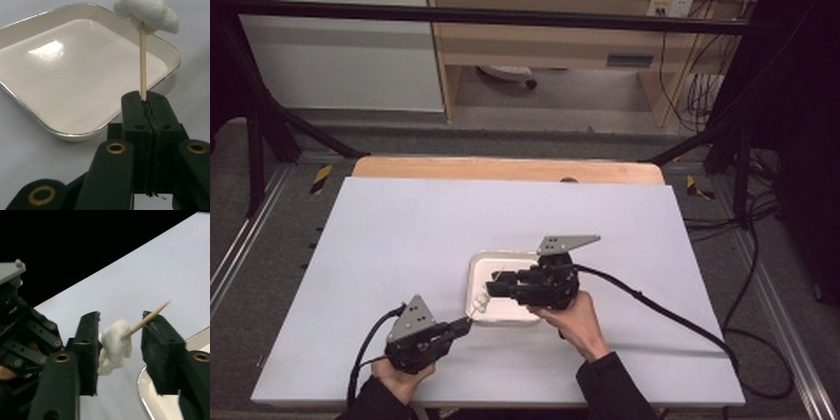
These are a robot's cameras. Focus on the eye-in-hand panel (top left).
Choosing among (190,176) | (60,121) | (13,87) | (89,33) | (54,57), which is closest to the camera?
(190,176)

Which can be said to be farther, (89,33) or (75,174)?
(89,33)

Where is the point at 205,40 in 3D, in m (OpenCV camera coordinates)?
(0.123, -0.079, 0.280)

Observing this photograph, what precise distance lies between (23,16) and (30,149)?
18.5 centimetres

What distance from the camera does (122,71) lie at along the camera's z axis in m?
0.225

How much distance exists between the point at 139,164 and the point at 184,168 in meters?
0.017

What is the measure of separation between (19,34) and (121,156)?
21.4cm

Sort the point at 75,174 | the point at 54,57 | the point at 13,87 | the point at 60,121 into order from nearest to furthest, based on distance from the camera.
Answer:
the point at 75,174, the point at 60,121, the point at 13,87, the point at 54,57

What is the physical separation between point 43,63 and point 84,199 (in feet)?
0.622

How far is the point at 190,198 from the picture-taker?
6.4 cm

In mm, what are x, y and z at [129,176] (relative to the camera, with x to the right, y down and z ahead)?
(6, 18, 59)

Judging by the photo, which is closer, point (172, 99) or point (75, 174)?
point (75, 174)

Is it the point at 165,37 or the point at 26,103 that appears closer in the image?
the point at 26,103

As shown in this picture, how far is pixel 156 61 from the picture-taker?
0.786ft

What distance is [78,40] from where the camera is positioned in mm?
253

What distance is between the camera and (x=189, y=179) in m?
0.061

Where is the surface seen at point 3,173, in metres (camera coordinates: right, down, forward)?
(-0.064, 0.044, 0.154)

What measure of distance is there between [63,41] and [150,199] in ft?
0.585

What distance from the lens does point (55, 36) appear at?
0.255 m

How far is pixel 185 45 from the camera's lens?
0.268 meters

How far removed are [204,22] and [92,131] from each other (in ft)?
0.810

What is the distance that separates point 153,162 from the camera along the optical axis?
0.079 m

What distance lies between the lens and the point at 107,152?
0.070 m
